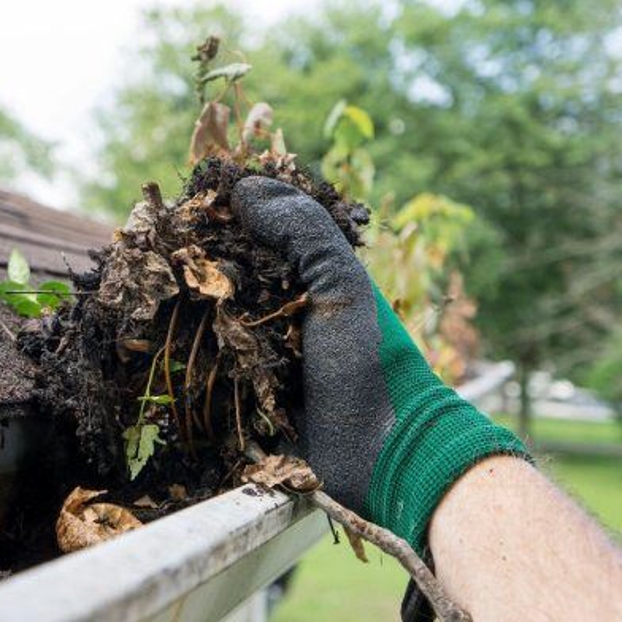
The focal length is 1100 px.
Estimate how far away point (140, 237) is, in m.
0.497
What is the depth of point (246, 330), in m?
0.489
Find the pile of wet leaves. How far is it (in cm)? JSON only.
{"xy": [180, 341], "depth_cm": 49.6}
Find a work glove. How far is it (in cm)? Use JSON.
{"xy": [365, 376], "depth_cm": 49.6}
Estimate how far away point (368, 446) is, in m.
0.491
